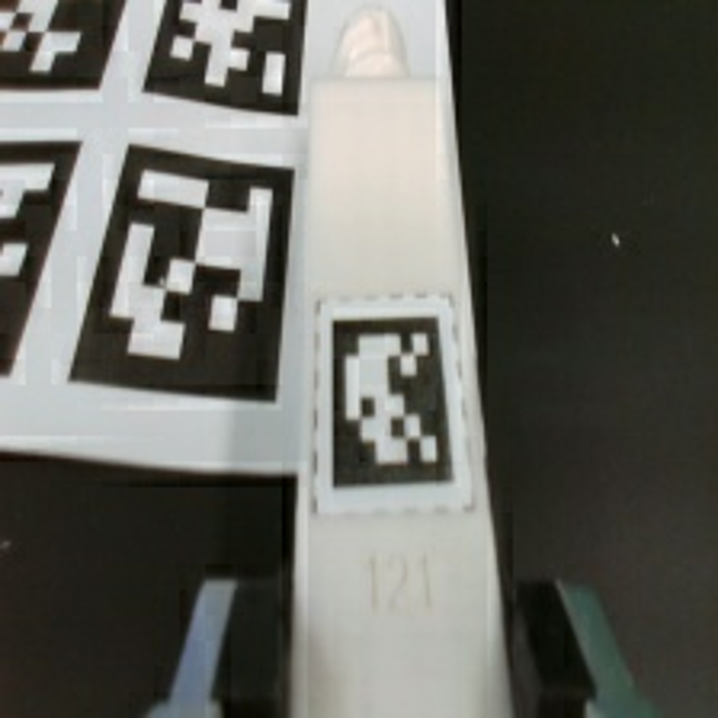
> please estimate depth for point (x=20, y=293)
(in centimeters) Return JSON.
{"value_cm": 12.8}
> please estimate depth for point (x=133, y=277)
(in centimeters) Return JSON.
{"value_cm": 13.1}
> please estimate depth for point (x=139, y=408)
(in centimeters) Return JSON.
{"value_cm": 11.7}
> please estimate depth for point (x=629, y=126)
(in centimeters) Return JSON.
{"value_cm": 16.7}
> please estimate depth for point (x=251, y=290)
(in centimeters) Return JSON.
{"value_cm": 13.2}
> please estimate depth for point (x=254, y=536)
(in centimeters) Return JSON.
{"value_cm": 10.8}
